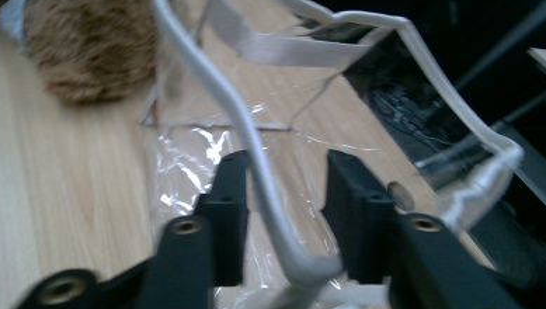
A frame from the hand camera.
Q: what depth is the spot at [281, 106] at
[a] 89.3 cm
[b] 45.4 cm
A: b
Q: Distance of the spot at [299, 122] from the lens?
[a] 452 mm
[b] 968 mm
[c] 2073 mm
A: a
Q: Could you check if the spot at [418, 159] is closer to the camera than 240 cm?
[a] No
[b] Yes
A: b
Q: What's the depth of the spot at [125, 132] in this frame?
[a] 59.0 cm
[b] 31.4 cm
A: b
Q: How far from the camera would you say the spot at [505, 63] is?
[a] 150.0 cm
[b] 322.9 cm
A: a
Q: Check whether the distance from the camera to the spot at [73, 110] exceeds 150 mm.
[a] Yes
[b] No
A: a
